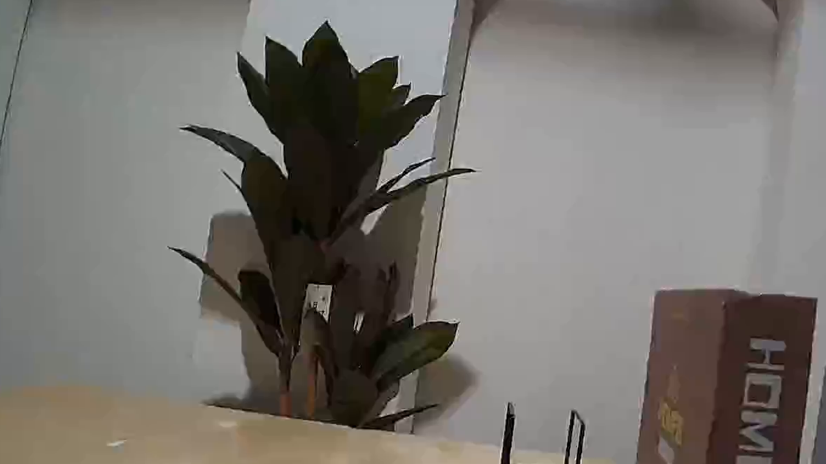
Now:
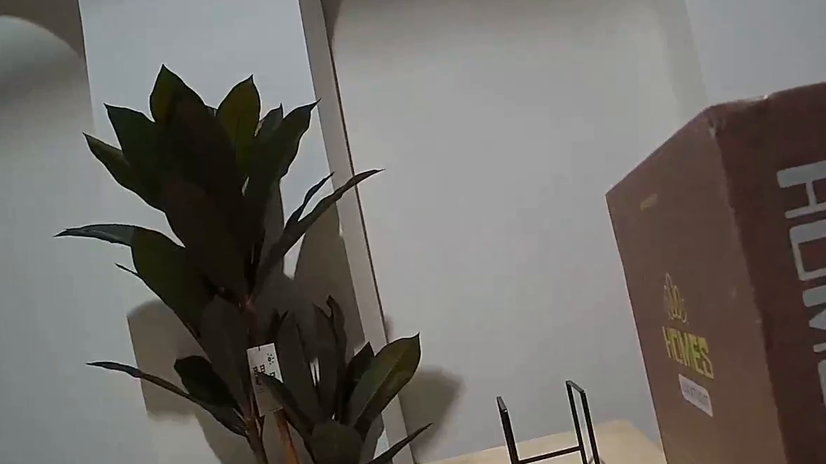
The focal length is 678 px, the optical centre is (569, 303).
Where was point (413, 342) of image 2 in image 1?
[451, 329]
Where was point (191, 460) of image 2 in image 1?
[223, 360]
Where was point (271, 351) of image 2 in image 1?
[327, 292]
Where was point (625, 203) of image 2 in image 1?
[665, 306]
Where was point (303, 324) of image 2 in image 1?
[362, 279]
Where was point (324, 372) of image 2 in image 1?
[366, 326]
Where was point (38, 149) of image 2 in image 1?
[184, 41]
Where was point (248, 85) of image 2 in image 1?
[392, 62]
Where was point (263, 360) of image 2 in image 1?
[318, 298]
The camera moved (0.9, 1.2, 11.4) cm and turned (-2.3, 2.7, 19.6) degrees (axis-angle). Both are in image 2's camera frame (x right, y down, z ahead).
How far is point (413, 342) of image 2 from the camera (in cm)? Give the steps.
In image 1: (451, 329)
Lens distortion: small
Without the rotation = (451, 329) rotated by (2.3, -2.7, -19.6) degrees = (430, 346)
Disparity in x = 430 − 413 = 17 px
Pixels from centre = 430 − 569 = -139 px
Depth = (focal length × move right − pixels from centre × move ahead) ÷ disparity = (678 × 0.9 − (-139) × 11.4) ÷ 17 = (610.2 − (-1584.6)) ÷ 17 = 2194.8 ÷ 17 = 129.1 cm
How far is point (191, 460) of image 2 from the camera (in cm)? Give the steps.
In image 1: (223, 360)
Lens distortion: too large to triangulate
Depth ≈ 136.4 cm
